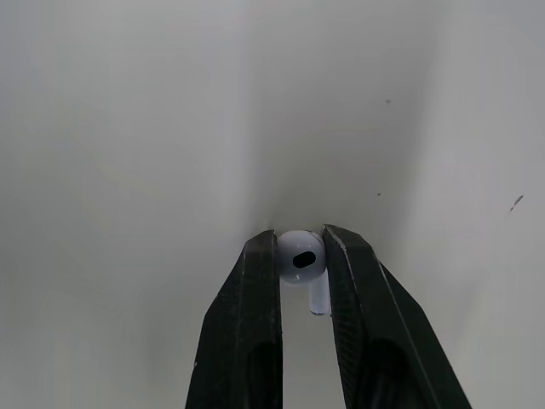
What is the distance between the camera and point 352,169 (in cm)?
10.0

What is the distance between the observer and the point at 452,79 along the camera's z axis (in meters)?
0.09

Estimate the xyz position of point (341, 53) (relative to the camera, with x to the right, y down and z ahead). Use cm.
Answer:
(1.9, -4.2, 8.8)

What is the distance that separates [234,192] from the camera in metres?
0.10

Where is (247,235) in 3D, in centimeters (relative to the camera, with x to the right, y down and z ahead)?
(-0.8, 1.0, 10.6)

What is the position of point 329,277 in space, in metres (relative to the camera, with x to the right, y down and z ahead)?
(0.015, 0.020, 0.088)

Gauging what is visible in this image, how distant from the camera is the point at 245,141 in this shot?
0.311 feet

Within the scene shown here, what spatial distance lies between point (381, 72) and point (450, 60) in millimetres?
20

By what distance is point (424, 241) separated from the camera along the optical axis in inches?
4.35

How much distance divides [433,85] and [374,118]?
1.9cm

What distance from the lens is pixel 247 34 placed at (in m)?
0.09

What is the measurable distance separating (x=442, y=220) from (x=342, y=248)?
4.9cm

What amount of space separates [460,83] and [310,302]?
80 millimetres

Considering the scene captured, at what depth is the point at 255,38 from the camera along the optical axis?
0.09m

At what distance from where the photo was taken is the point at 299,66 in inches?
3.49

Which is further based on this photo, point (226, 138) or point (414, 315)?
point (226, 138)

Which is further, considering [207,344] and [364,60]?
[364,60]

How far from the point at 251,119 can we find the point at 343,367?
0.223 ft

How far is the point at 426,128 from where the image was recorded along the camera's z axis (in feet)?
0.32
